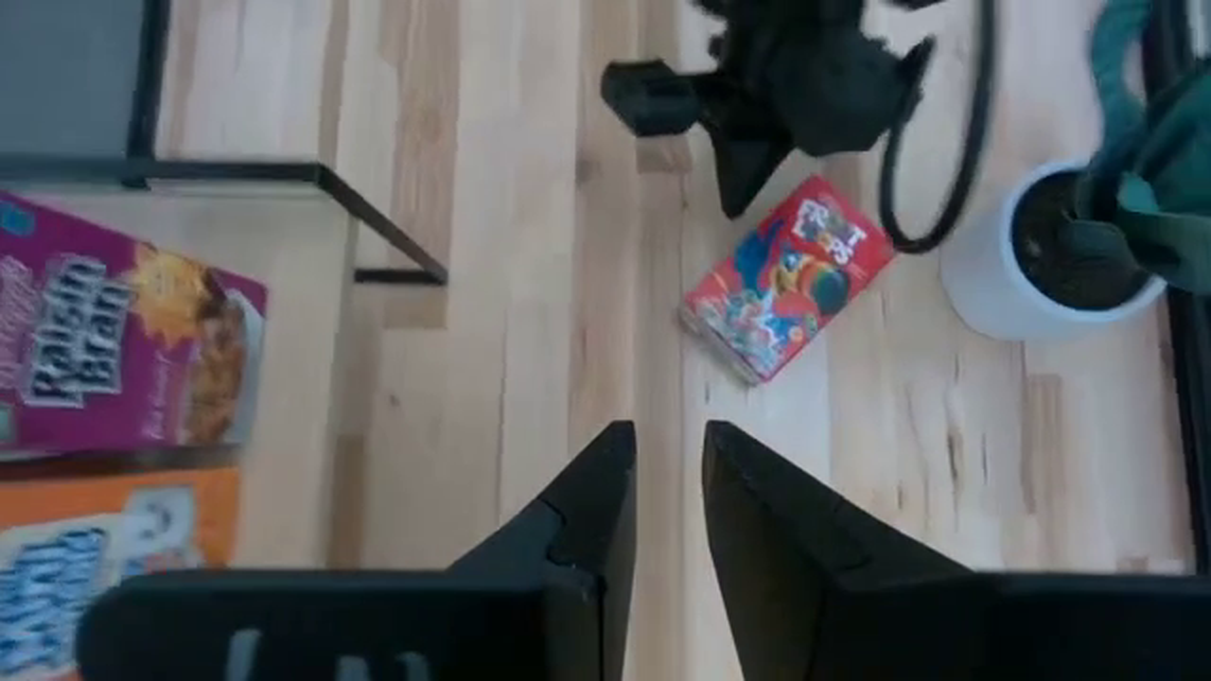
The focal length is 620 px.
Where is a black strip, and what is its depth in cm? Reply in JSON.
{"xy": [1166, 40], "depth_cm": 43.3}
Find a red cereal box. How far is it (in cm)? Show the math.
Position in the image: (808, 258)
Edge pixels: (715, 349), (858, 211)
Apparent size = sqrt((858 - 715)^2 + (349 - 211)^2) = 199 px
True size: about 12.7 cm
Depth = focal length * true size / apparent size = 620 * 12.7 / 199 = 39.6 cm
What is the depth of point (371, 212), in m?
0.31
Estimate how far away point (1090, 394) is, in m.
0.40
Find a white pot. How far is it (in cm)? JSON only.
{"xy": [998, 301], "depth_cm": 37.4}
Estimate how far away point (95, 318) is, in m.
0.20
